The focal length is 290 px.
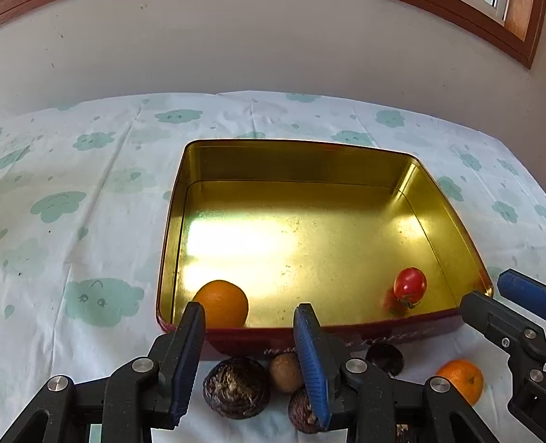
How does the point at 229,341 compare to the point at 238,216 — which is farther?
the point at 238,216

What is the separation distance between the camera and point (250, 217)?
25.7 centimetres

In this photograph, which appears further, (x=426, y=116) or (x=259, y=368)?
(x=426, y=116)

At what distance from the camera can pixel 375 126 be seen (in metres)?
0.43

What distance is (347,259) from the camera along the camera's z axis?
0.783 ft

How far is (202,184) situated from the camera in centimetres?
28.0

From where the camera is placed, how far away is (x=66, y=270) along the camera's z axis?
0.631ft

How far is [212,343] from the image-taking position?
0.14 m

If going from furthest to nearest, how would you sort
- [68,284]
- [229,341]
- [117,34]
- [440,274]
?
[117,34]
[440,274]
[68,284]
[229,341]

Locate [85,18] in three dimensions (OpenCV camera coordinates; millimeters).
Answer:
(-363, -423, 386)

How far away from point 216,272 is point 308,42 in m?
0.51

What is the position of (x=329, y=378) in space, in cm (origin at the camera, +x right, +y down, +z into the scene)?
(1.6, 4.3, 7.1)

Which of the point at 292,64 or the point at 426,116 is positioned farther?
the point at 292,64

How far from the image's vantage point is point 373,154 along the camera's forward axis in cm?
27.8

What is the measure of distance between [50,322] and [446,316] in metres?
0.28

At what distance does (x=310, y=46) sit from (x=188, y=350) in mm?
590

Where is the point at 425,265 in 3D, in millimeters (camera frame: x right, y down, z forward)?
(145, 39, 245)

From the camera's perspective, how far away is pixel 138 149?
31.7 cm

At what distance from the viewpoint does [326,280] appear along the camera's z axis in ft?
0.73

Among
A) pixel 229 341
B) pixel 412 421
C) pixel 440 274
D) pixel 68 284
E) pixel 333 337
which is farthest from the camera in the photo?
pixel 440 274

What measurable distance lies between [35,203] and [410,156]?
40.9 cm

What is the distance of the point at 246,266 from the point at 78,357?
14.5 cm

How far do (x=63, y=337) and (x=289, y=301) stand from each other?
171 mm
